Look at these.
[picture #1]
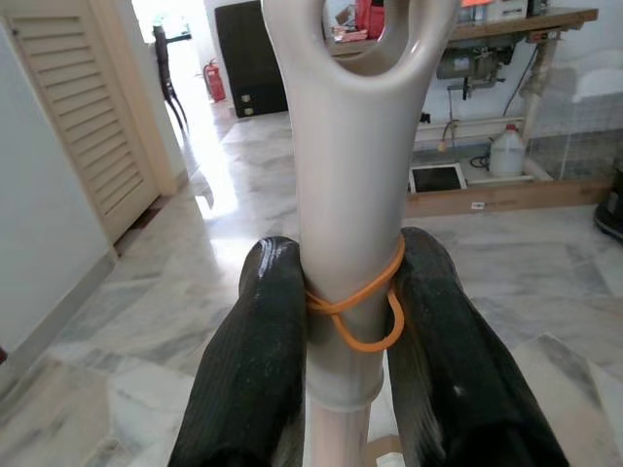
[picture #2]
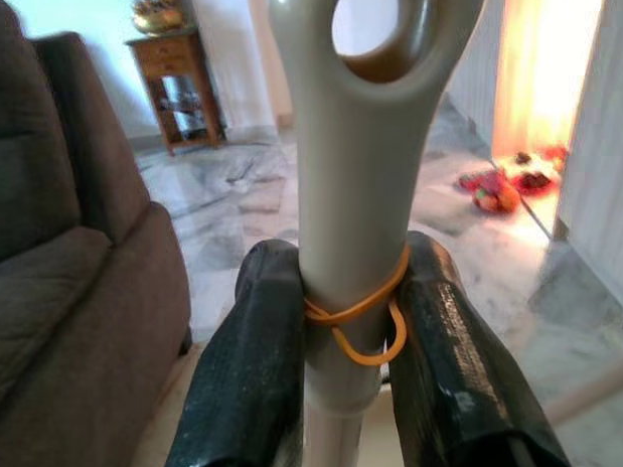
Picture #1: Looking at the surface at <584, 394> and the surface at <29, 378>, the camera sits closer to the surface at <584, 394>.
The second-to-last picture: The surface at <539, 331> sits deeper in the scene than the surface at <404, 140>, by 1000 millimetres.
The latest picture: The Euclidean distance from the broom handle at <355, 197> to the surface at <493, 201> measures 1533 millimetres.
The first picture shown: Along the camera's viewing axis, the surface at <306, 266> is 78 millimetres out.
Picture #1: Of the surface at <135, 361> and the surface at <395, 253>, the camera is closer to the surface at <395, 253>.
